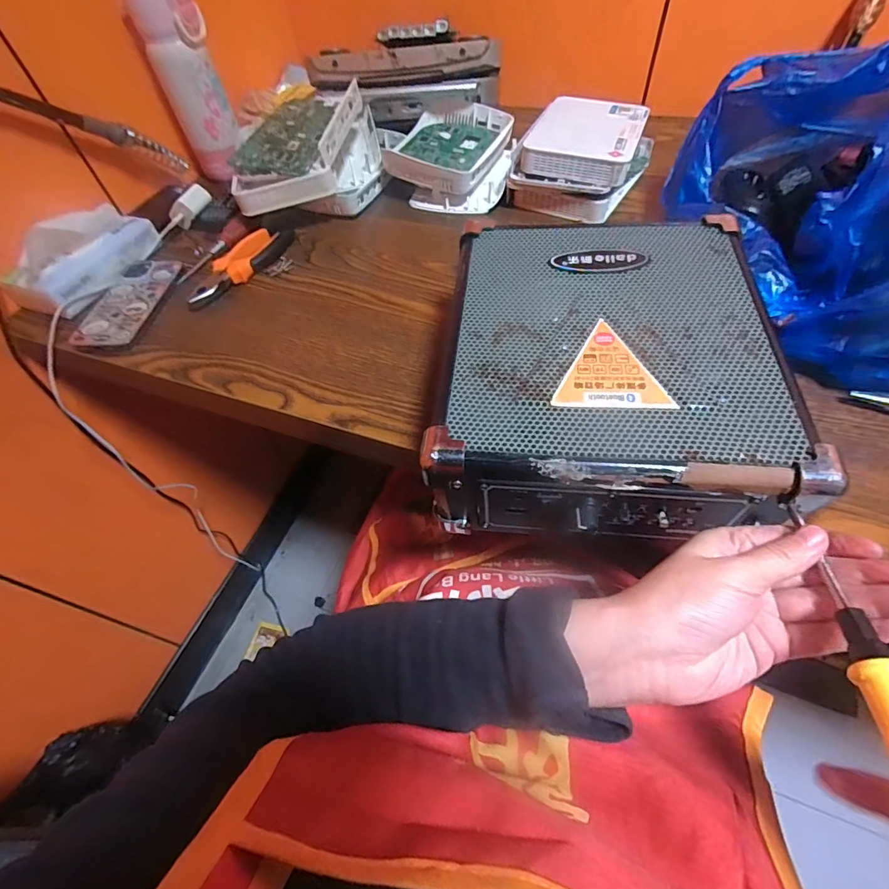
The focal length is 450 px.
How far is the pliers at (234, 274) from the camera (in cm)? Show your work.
Opposite edges: (189, 308), (293, 230)
Actual size parallel to the image plane ≈ 15.0 cm
Size in the image = √((293 - 189)² + (308 - 230)²) = 130 px
Distance from the camera = focal length · actual size / size in the image = 450 · 15.0 / 130 = 51.9 cm
